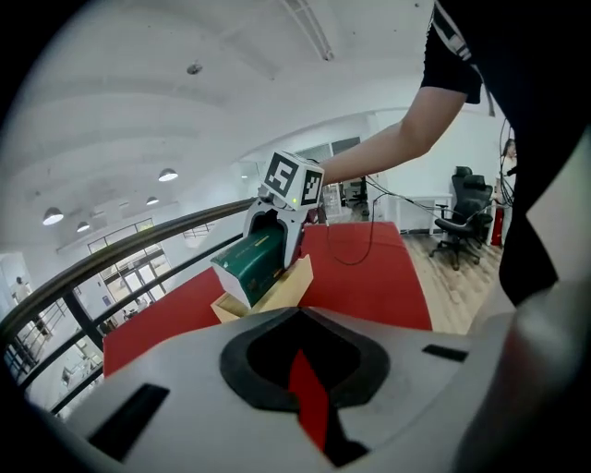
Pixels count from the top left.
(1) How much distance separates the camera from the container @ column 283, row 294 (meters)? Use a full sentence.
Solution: The distance between the lens and the container @ column 283, row 294 is 0.26 m.
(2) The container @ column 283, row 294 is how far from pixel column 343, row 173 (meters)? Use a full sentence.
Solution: The distance from pixel column 343, row 173 to the container @ column 283, row 294 is 0.26 m.
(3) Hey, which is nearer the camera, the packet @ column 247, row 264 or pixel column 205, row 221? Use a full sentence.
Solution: Of the packet @ column 247, row 264 and pixel column 205, row 221, nearest the camera position is the packet @ column 247, row 264.
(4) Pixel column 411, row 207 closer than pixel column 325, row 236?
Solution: No
